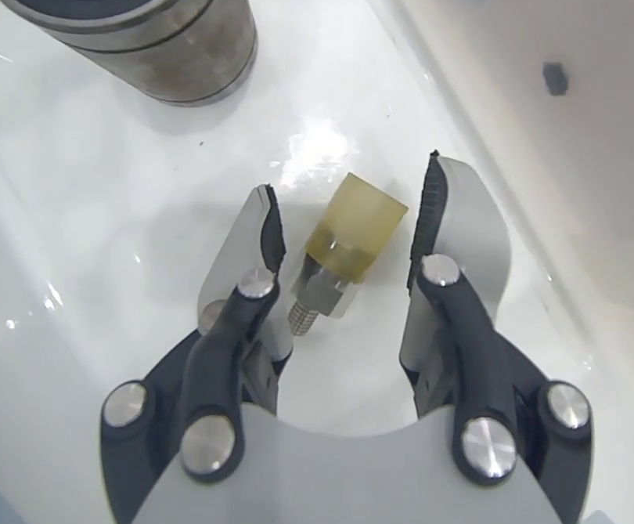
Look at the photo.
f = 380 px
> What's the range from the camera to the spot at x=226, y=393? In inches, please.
2.8 inches
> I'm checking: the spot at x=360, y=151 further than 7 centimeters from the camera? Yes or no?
Yes
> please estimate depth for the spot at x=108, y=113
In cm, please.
13.9 centimeters
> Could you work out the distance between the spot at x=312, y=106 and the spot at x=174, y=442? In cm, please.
11.3 centimeters
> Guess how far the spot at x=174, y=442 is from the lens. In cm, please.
7.5 centimeters
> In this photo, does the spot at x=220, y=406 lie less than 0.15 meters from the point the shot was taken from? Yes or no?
Yes
